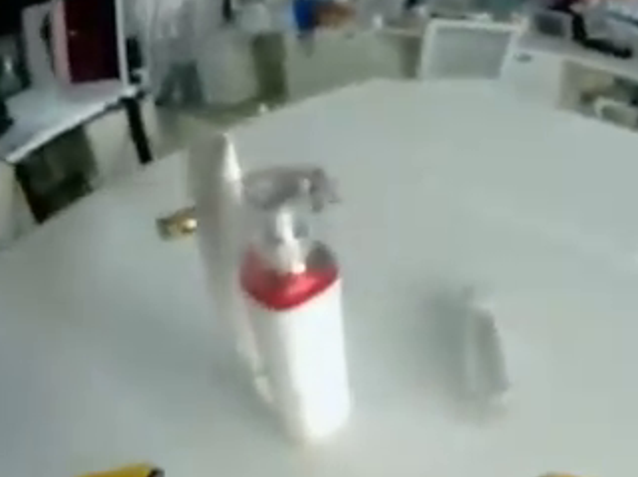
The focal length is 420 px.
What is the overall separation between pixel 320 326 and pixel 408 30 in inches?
102.41

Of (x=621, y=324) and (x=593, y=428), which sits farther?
(x=621, y=324)

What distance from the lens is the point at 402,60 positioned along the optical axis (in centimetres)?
245.7

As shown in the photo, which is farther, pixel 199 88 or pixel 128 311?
pixel 199 88

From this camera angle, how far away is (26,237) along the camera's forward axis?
53.9 cm

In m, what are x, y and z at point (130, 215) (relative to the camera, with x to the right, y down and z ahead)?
(-0.259, -0.036, 0.538)

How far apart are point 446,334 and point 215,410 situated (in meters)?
0.181

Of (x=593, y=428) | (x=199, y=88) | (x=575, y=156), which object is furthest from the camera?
(x=199, y=88)

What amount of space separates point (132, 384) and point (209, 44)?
3.801 metres

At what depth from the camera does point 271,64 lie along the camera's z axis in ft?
11.399

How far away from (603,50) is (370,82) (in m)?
2.327

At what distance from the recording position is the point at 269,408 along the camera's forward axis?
0.267 metres

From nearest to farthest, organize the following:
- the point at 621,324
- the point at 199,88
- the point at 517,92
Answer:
the point at 621,324, the point at 517,92, the point at 199,88

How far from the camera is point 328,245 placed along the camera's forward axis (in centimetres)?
42.4

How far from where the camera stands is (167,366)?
30.6 centimetres

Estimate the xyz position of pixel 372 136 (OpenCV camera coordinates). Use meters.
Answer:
(0.088, -0.174, 0.695)

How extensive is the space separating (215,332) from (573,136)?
72.1 cm

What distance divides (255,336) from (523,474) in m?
0.179

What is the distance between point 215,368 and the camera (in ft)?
0.987

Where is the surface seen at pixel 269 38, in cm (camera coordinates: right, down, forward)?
(-44.2, -171.4, 330.9)

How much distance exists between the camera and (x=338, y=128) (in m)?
0.745

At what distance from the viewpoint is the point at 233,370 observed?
0.976 ft

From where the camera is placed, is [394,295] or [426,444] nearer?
[426,444]
